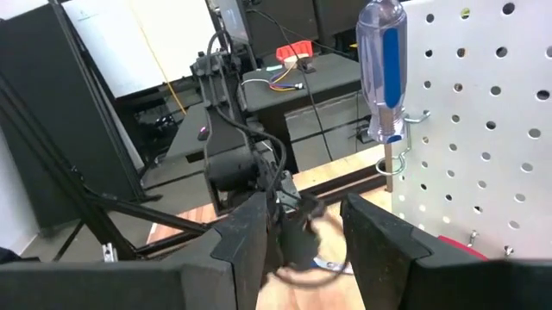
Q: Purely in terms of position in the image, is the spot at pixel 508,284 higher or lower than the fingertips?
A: The spot at pixel 508,284 is lower in the image.
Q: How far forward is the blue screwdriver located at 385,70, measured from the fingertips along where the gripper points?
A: Approx. 0.079 m.
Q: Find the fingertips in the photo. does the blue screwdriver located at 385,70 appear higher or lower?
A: In the photo, the blue screwdriver located at 385,70 appears higher than the fingertips.
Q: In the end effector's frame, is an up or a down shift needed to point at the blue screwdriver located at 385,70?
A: It's up.
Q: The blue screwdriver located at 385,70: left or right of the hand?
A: It's right for the blue screwdriver located at 385,70.
